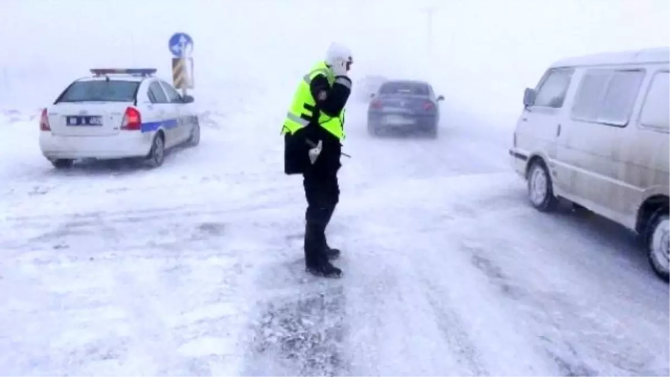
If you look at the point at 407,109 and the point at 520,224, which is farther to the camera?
the point at 407,109

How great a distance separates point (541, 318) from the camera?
14.8 ft

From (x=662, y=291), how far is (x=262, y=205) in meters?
4.62

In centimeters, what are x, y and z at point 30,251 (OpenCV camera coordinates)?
(-290, 60, 592)

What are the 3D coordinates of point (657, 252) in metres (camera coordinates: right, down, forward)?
(2.79, 0.56, 5.37)

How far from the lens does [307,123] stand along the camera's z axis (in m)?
4.93

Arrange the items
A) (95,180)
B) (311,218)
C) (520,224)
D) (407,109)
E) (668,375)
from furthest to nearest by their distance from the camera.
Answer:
(407,109)
(95,180)
(520,224)
(311,218)
(668,375)

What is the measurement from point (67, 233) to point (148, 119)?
12.8ft

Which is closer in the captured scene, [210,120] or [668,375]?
[668,375]

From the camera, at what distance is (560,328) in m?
4.33

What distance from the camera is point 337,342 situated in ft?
13.4

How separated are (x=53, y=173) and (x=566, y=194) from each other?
7.63 m

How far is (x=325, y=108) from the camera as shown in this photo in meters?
4.86

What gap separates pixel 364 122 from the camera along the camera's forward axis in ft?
69.5

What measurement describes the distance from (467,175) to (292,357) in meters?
6.83

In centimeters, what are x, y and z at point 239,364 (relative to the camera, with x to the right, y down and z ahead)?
(-58, 107, 378)

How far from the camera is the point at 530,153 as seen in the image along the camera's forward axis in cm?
795

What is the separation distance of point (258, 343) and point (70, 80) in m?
39.0

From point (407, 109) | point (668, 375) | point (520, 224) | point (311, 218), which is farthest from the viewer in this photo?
point (407, 109)

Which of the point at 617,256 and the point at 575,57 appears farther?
the point at 575,57

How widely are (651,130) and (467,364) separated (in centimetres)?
302

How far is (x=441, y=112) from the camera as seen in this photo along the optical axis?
26.4 m

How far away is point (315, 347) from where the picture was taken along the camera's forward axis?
403cm
